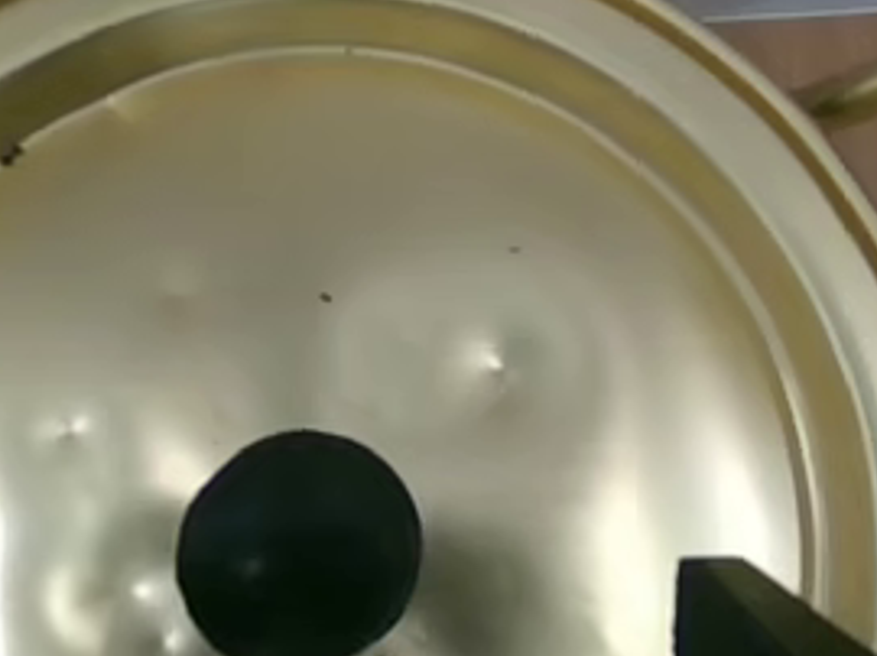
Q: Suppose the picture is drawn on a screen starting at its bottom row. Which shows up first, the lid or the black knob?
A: The black knob.
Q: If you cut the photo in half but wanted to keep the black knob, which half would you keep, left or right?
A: Left.
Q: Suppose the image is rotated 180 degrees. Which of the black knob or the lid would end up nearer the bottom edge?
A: The lid.
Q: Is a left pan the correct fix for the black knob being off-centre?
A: Yes.
